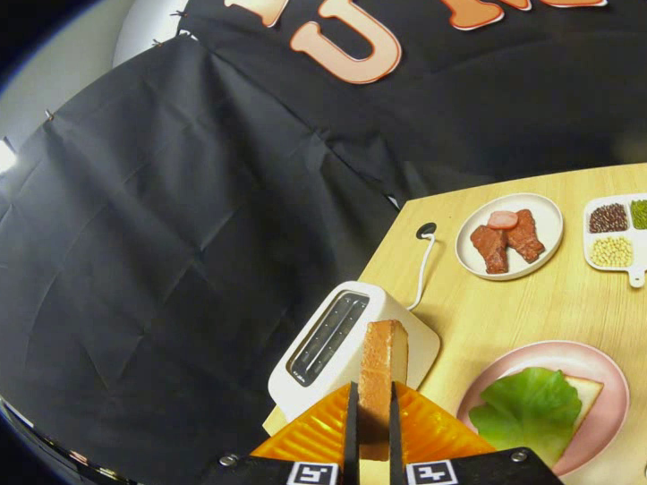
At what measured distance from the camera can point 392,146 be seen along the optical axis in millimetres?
976

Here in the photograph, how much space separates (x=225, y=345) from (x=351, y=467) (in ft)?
3.154

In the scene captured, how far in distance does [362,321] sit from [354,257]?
0.844 meters

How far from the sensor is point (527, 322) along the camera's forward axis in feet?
1.016

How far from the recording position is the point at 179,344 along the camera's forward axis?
833mm

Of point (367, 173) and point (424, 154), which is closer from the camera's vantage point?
point (424, 154)

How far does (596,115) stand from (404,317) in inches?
23.99

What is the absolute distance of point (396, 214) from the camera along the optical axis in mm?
1142

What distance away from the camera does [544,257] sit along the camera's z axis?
1.107 ft

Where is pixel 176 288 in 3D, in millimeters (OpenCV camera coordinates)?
(-486, 158, 868)

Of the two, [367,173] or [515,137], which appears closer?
[515,137]

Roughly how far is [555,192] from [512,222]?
0.141 meters

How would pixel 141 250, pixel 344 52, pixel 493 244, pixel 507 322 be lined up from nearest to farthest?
1. pixel 507 322
2. pixel 493 244
3. pixel 344 52
4. pixel 141 250

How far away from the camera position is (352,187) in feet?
3.654

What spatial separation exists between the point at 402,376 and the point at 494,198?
22.74 inches

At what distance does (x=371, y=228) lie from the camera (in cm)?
116.5

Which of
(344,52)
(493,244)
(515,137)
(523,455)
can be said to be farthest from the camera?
(344,52)

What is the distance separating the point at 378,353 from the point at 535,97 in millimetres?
668

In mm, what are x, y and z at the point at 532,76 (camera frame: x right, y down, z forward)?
(397, -414, 395)

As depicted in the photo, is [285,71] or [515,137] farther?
[285,71]

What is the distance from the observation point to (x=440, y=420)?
87mm

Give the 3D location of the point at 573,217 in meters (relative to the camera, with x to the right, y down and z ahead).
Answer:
(0.410, -0.060, 0.361)

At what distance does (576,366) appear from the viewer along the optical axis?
0.664 ft
